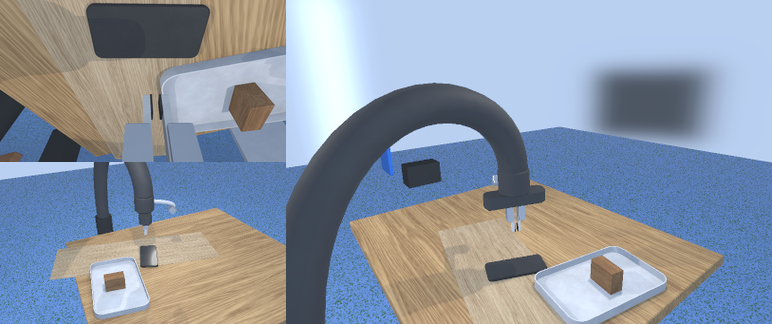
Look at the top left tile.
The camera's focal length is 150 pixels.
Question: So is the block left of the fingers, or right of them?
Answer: right

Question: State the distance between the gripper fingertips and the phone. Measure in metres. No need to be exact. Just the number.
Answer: 0.10

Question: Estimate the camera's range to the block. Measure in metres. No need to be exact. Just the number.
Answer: 0.23

